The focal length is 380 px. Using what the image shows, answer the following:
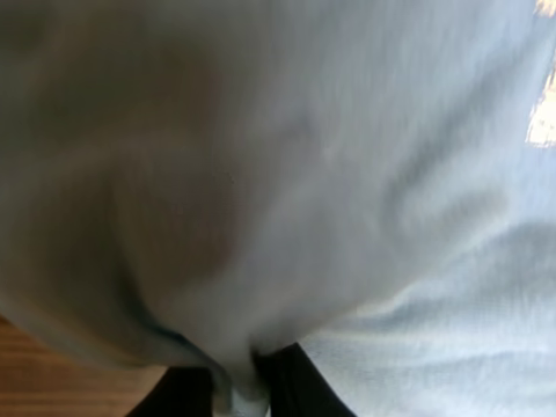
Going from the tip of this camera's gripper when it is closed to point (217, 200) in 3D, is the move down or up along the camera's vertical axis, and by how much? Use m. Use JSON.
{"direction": "up", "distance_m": 0.036}

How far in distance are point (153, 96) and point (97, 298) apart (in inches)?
1.87

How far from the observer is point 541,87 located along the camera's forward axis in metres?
0.092

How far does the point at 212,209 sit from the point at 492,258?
0.254 ft

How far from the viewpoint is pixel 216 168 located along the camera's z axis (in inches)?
3.20

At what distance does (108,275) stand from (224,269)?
0.087ft

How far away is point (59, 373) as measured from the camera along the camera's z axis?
0.298 feet

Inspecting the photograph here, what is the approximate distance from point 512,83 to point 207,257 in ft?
0.266

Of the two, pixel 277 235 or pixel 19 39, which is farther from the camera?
pixel 277 235

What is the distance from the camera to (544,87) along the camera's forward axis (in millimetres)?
93

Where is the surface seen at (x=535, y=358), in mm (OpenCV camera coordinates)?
(79, 46, 122)

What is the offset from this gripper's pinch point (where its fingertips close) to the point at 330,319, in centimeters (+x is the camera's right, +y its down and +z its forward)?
(2.3, -0.5, 0.6)

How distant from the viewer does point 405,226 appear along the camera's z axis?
0.315ft

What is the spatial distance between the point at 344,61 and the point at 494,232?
0.199 feet

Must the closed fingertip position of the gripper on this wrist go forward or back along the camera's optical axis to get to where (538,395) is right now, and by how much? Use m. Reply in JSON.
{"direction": "forward", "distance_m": 0.034}

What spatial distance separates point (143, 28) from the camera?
69mm

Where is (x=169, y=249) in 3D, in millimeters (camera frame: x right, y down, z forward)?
(-25, 9, 85)

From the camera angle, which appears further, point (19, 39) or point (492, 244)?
point (492, 244)

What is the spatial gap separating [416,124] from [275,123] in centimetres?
3.3

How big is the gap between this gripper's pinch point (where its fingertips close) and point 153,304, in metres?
0.025

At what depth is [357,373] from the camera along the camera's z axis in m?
0.110

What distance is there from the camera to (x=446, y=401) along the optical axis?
123 mm

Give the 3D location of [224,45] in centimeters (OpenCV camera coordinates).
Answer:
(-1.1, -3.2, 7.3)

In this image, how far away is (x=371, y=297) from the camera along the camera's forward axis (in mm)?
101

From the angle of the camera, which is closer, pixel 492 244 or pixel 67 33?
pixel 67 33
